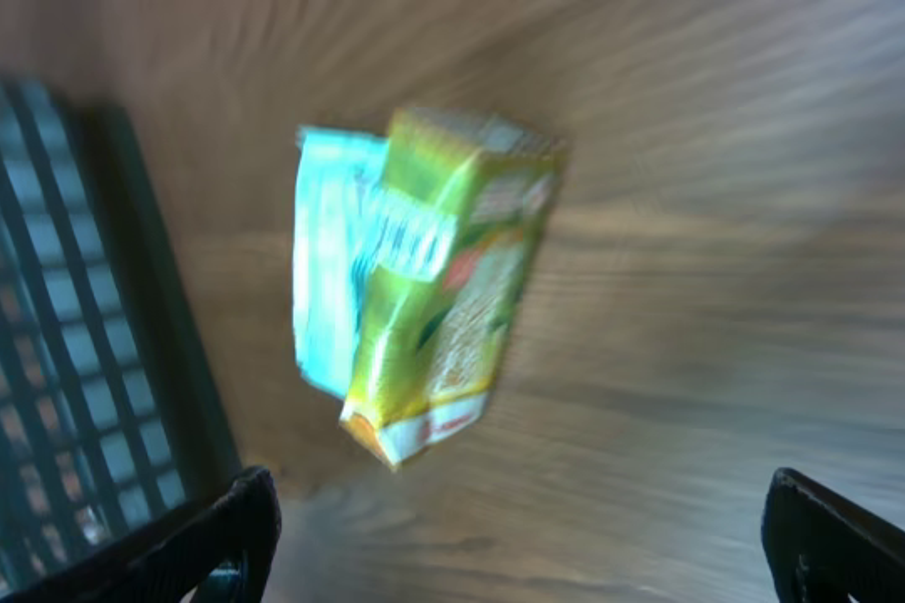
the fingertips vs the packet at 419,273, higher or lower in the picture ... Lower
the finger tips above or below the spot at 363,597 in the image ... Above
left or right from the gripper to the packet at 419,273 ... Left
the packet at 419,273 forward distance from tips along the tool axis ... 9.6 centimetres
